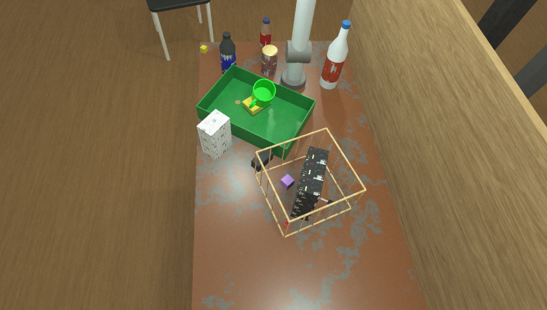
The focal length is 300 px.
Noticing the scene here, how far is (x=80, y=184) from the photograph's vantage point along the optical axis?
1892 millimetres

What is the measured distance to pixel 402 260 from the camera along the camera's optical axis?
96.7 cm

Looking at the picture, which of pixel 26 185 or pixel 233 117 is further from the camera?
pixel 26 185

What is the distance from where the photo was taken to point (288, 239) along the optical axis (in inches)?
38.44

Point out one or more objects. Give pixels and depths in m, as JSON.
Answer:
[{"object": "block", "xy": [287, 181], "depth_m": 1.042}, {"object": "bottle", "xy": [335, 58], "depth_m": 1.179}, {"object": "box", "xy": [310, 183], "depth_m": 0.852}]

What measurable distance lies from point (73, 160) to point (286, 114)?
5.097ft

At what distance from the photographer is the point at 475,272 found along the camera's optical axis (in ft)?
2.314

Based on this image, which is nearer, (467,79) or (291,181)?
(467,79)

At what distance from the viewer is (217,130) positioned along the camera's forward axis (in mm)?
980

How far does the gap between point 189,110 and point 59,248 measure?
3.828ft

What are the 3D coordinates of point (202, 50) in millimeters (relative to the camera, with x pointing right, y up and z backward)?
(-319, 470, -1373)

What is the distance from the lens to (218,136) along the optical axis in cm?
101.1

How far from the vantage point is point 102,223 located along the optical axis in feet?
5.831

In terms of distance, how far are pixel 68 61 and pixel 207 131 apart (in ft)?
6.961

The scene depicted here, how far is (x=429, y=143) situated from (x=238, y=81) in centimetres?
79.2

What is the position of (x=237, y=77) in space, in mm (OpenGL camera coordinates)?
(-156, 332, -1301)

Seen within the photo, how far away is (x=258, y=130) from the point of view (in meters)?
1.183

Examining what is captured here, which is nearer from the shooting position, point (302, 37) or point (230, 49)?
point (302, 37)
